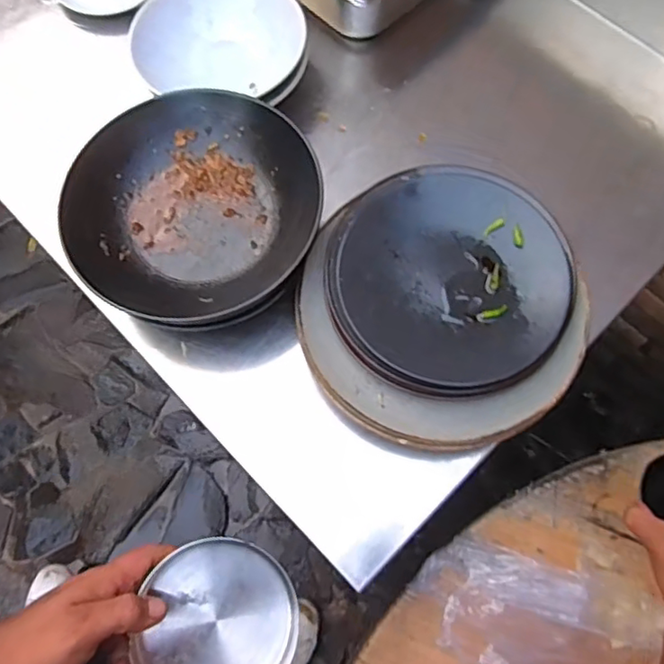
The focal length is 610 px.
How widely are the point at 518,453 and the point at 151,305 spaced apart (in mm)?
1058

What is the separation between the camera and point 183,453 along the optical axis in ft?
4.532

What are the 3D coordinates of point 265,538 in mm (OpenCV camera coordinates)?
(-143, 445, 1306)

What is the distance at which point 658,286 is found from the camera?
40.33 inches

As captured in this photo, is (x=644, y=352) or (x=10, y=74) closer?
(x=10, y=74)

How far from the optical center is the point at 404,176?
0.581 metres

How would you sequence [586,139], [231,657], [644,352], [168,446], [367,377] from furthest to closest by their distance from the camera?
[168,446]
[644,352]
[586,139]
[367,377]
[231,657]

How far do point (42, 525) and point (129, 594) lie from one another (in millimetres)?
1079

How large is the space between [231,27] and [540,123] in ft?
1.171

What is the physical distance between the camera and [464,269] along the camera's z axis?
55.9 centimetres

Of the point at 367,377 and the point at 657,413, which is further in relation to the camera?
the point at 657,413

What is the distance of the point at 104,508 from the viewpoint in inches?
53.30

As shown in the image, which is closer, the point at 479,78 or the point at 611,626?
the point at 611,626

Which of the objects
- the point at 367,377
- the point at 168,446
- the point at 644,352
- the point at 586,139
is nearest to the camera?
the point at 367,377

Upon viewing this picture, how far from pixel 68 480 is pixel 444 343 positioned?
1.135m

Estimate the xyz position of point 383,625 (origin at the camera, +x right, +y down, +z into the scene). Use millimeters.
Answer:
(52, 297, 612)

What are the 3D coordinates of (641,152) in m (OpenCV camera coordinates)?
(0.343, -0.199, 0.672)

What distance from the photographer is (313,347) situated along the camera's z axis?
1.817 feet

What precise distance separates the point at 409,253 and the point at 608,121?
0.309 meters

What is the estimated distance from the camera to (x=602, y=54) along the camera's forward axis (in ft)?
2.326

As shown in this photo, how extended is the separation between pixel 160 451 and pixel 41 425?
0.966 ft

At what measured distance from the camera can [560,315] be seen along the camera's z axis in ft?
1.724

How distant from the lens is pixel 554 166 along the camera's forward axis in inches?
25.84
